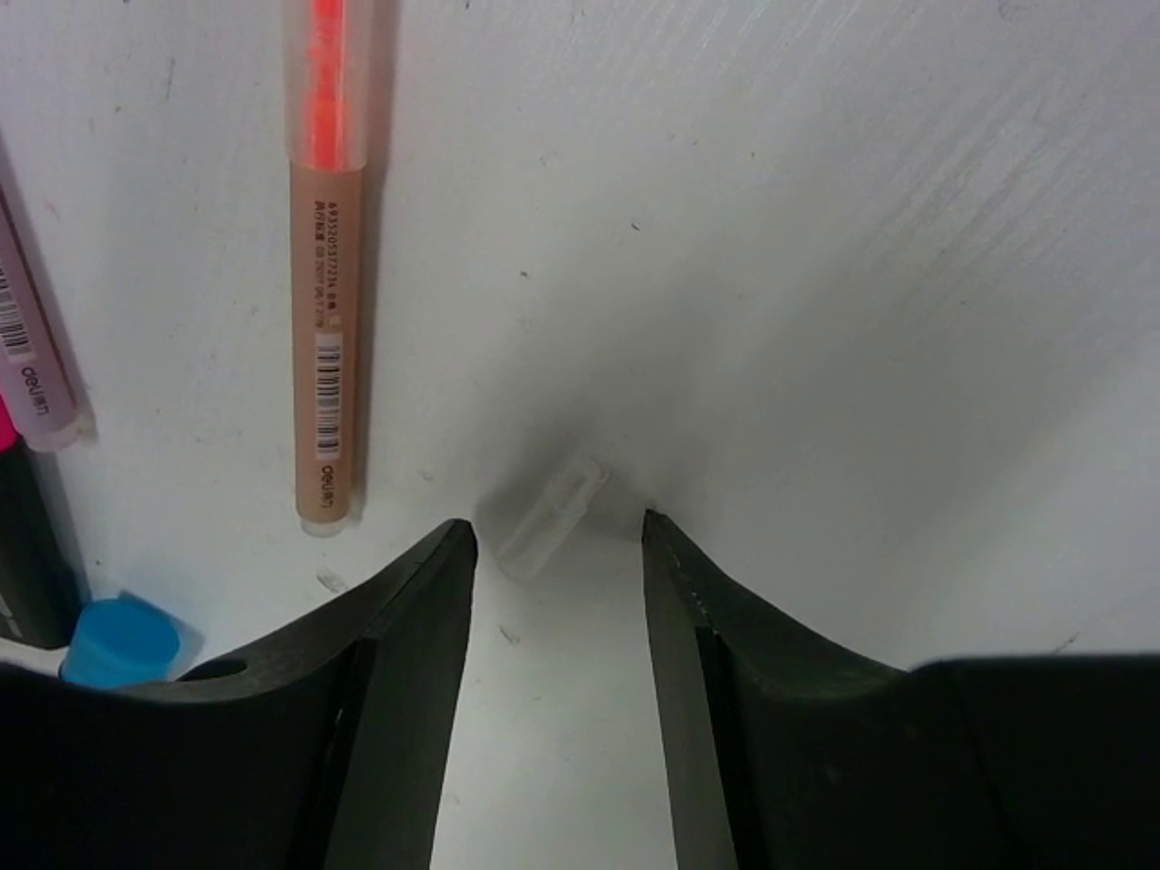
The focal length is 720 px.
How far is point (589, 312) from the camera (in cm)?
12.2
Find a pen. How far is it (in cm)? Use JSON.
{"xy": [328, 31], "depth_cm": 9.9}
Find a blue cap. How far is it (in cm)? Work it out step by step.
Position in the image: (127, 642)
Edges: (74, 630), (171, 665)
Size in pixels = √((171 - 74)² + (665 - 630)²) = 103 px
True size ≈ 2.5 cm
Depth = focal length × true size / size in pixels = 720 × 2.5 / 103 = 17.5 cm
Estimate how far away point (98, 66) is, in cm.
11.3
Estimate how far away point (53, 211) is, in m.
0.130
